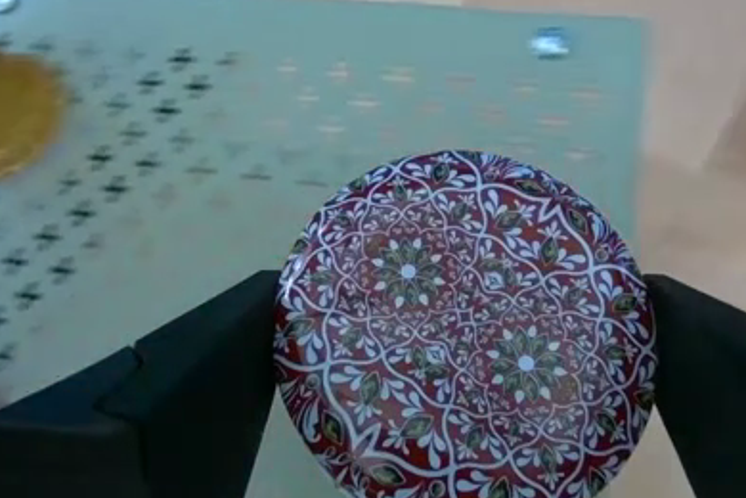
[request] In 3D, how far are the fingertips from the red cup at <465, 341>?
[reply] 1.5 centimetres
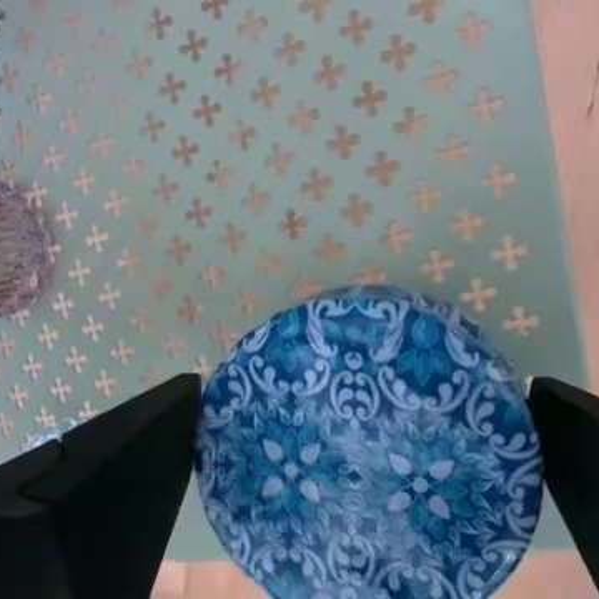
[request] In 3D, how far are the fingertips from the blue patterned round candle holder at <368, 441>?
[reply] 1.1 centimetres
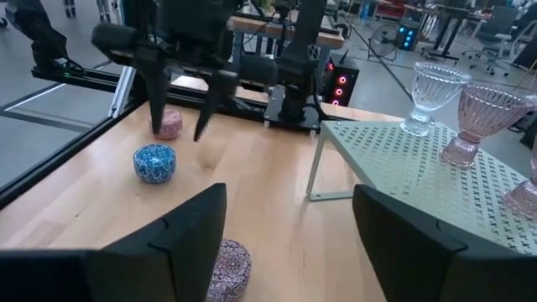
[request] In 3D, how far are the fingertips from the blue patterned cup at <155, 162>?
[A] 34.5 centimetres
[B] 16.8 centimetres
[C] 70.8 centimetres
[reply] A
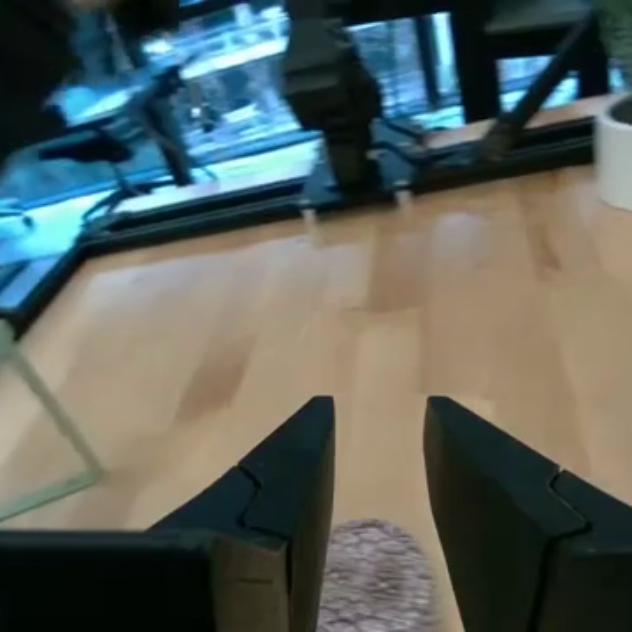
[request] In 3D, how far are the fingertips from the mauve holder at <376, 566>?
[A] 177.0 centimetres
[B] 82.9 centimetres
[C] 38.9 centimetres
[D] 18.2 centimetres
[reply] D
